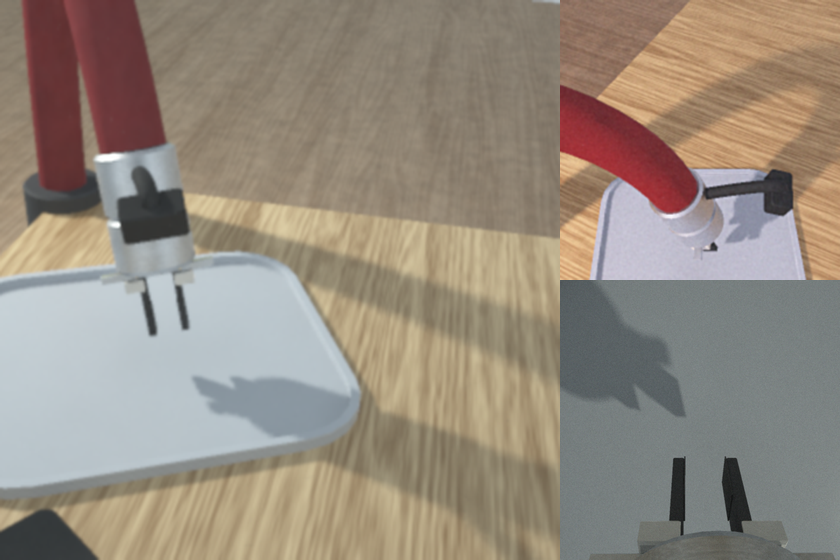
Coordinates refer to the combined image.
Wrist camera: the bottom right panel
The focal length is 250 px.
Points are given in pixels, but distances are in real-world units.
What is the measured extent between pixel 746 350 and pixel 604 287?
93 millimetres

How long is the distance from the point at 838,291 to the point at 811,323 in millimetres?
20

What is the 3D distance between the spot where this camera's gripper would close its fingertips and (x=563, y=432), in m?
0.110

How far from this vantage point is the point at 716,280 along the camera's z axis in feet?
0.472

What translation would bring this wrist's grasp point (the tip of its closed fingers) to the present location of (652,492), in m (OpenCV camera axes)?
(-0.037, 0.026, 0.047)

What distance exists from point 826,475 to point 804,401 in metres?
0.052

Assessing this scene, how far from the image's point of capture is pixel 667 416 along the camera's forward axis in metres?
0.168

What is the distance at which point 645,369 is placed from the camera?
16.1 centimetres

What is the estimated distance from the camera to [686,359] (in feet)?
0.515

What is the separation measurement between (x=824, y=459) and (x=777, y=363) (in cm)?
6.9

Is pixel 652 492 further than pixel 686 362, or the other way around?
pixel 652 492

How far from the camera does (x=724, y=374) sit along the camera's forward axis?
0.157m

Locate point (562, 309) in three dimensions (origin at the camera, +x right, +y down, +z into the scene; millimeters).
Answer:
(-86, -69, 156)

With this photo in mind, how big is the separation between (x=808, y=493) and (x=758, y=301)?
126 mm

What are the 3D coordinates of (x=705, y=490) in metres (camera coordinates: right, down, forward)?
(0.004, 0.050, 0.180)

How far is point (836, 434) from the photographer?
0.527 ft

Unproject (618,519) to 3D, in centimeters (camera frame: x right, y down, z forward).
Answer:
(-6.3, 7.7, 19.4)

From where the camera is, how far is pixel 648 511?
0.623 feet

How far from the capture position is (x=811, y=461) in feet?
0.548

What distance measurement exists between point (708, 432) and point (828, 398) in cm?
7.5

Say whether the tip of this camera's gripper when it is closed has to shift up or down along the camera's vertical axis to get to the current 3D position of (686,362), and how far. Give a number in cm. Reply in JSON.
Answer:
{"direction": "up", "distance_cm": 6.3}

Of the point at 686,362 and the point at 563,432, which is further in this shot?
the point at 563,432

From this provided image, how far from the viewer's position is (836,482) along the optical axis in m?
0.169
